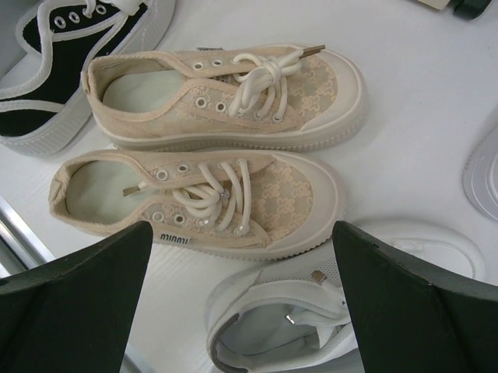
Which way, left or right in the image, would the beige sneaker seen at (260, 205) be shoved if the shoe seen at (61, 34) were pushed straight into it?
right
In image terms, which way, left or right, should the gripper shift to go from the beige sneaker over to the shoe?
left
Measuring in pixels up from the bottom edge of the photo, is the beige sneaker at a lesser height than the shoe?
yes
